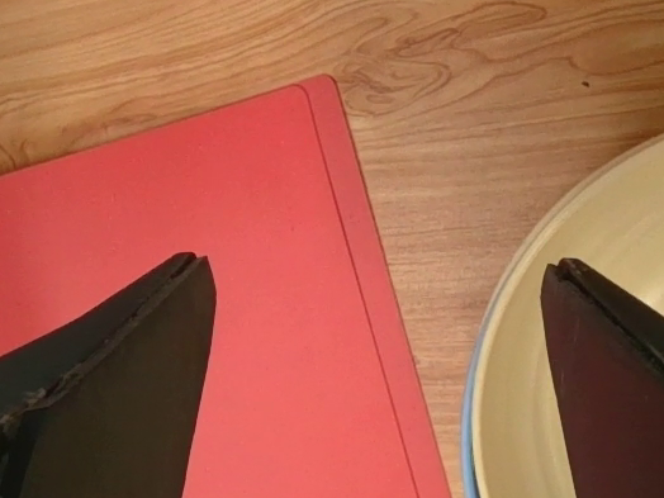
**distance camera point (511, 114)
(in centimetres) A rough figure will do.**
27 centimetres

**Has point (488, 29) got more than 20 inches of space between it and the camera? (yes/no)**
No

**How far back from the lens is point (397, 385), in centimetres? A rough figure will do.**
31 centimetres

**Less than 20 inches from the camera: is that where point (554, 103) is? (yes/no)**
Yes

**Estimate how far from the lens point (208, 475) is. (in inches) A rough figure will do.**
14 inches

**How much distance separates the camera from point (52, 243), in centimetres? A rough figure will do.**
36 centimetres

